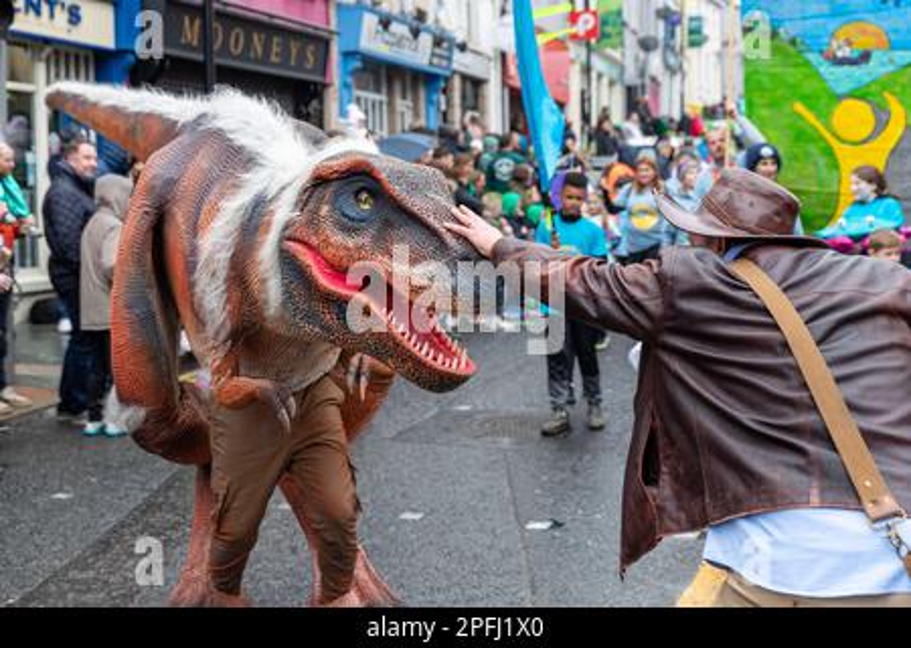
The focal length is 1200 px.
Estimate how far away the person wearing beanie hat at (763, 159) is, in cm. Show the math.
Edges: (766, 142), (766, 177)
True size ≈ 25.0 cm
Apparent size = 177 - 142 = 35 px
Depth = focal length · true size / apparent size = 1200 · 25.0 / 35 = 857.1 cm
